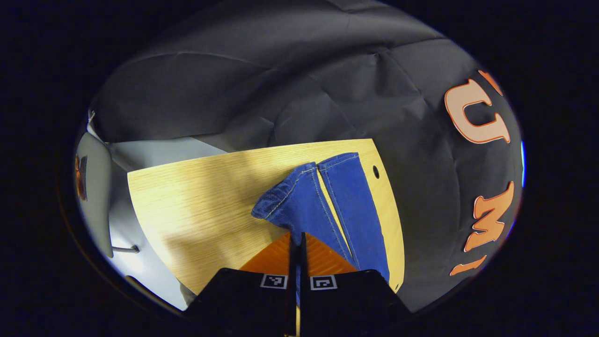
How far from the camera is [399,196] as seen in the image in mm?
580

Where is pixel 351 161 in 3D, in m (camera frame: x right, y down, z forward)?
(0.143, -0.034, 0.393)

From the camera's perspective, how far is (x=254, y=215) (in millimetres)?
176

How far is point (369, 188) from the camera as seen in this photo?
43.5cm

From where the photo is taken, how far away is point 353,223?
31.9cm

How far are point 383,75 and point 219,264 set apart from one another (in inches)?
32.04

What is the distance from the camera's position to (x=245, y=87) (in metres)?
0.49

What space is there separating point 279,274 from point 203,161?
0.17 m

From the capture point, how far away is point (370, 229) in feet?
1.18

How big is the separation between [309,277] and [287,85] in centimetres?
72.1

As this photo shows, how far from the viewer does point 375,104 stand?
54.1 centimetres

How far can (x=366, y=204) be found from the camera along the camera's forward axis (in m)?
0.38

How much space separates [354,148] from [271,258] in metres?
0.44

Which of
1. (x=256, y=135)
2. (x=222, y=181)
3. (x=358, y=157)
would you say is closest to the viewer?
(x=222, y=181)

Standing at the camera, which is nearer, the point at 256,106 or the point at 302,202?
the point at 302,202

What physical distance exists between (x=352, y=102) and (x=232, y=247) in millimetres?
713

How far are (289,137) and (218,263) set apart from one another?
758mm

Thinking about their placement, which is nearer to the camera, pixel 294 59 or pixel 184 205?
pixel 184 205

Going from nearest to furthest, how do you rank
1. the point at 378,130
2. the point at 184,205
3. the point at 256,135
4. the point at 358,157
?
the point at 184,205
the point at 358,157
the point at 378,130
the point at 256,135

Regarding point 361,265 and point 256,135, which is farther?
point 256,135

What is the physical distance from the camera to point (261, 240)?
7.13 inches

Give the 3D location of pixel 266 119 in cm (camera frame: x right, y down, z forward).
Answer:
(-17.1, -31.7, 73.8)

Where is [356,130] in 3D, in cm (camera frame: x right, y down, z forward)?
(27.8, -23.1, 66.5)
